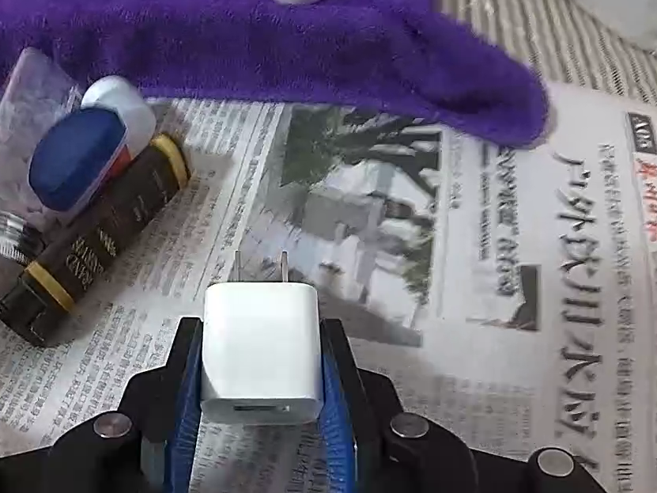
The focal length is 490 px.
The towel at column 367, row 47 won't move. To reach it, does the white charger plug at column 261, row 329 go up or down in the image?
up
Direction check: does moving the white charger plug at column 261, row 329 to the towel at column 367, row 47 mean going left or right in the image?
right
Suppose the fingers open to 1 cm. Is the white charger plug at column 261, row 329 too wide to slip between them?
yes
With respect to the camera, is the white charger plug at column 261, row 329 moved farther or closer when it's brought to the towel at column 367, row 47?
farther
